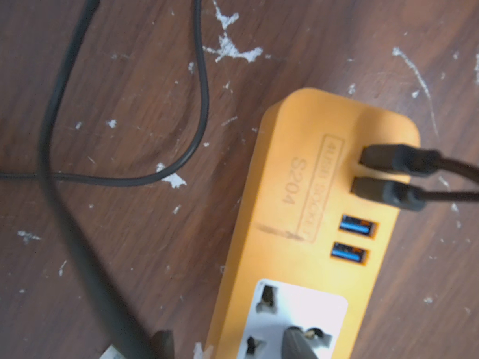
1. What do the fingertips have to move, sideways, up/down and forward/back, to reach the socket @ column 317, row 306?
Shift 33 millimeters right, 8 millimeters up and 2 millimeters forward.
